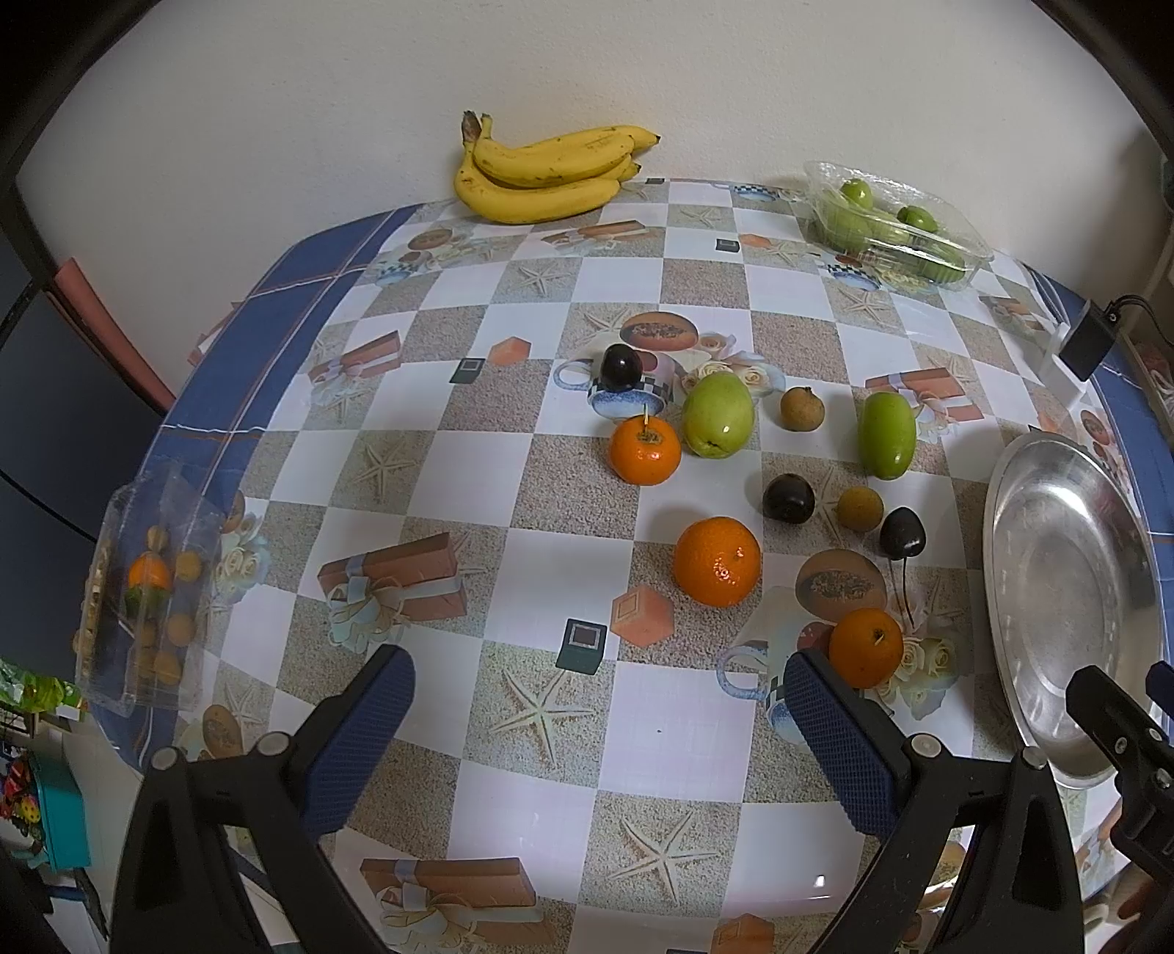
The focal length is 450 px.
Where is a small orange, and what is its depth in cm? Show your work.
Location: (642, 452)
Edge pixels: (609, 450), (680, 450)
Apparent span = 680 - 609 = 71 px
Real span: about 3.5 cm
Distance from the camera = focal length * real span / apparent span = 450 * 3.5 / 71 = 22.2 cm
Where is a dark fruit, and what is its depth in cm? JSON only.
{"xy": [789, 498], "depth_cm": 20.4}
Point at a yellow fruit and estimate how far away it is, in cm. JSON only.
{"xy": [544, 166], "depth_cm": 33.1}
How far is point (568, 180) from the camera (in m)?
0.346
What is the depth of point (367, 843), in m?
0.166
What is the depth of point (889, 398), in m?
0.207
